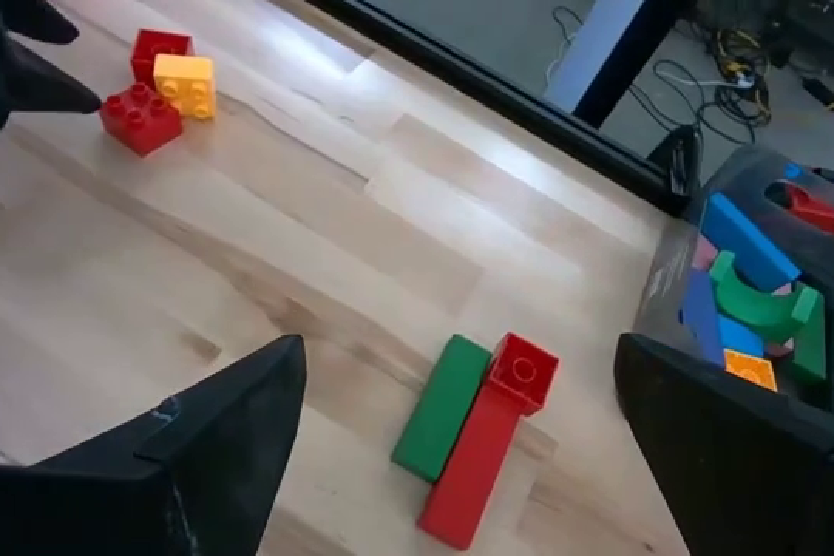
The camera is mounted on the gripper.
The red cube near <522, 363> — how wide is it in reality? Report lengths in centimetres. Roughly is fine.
Around 3 cm.
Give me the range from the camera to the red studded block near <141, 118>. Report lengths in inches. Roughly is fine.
Around 11 in.
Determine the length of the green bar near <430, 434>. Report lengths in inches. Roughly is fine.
Around 3 in.
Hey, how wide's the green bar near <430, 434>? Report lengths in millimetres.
Around 24 mm.
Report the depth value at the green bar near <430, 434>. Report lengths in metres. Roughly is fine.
Around 0.25 m.
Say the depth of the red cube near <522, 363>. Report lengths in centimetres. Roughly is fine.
Around 27 cm.
